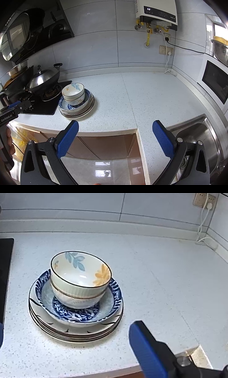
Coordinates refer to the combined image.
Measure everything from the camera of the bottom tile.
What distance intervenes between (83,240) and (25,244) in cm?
21.0

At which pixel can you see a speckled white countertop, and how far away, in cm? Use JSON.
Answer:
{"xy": [131, 278], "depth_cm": 54.9}

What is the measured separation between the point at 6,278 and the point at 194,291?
1.832 ft

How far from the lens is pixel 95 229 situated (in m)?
0.738

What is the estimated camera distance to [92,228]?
72.8cm

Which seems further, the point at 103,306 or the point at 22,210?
the point at 22,210

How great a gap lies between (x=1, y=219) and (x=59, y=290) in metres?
0.469

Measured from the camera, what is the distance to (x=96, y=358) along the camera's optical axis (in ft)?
1.085

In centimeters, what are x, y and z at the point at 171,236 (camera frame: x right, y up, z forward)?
(29.9, 23.5, 90.3)

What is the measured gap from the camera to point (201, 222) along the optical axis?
0.934 meters

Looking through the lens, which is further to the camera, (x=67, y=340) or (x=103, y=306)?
(x=103, y=306)

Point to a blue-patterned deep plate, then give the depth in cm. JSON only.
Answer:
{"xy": [93, 309], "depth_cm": 37.3}

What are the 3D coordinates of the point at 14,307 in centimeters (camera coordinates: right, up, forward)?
(-21.0, -5.1, 36.3)

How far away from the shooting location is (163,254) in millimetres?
729

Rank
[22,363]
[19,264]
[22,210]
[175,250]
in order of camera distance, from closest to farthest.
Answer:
[22,363] < [19,264] < [22,210] < [175,250]

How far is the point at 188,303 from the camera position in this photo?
0.527m

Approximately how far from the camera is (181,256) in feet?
2.494

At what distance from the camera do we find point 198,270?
70.1 cm

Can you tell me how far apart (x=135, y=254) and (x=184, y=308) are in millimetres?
270
